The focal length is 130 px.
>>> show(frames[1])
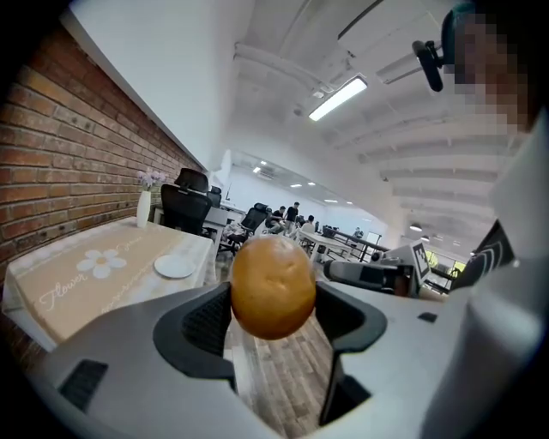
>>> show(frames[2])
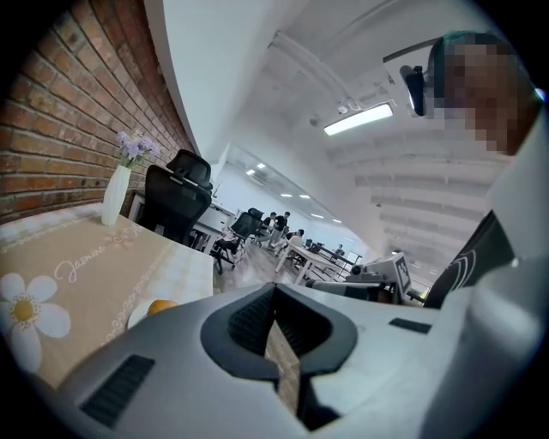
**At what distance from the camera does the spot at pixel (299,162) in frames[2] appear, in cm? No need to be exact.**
318 centimetres.

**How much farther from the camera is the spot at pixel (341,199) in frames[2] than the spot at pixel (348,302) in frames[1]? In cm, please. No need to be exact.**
400 centimetres.

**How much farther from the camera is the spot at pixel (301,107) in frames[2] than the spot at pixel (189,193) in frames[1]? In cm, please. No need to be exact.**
107 centimetres.

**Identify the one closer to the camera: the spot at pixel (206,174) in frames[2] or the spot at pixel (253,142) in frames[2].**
The spot at pixel (206,174) in frames[2].

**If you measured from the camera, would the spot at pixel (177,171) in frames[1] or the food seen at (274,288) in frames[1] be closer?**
The food seen at (274,288) in frames[1].

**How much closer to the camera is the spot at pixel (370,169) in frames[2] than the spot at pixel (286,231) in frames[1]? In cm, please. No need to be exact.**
159 centimetres.

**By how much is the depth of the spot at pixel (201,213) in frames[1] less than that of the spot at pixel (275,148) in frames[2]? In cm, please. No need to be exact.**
172 centimetres.

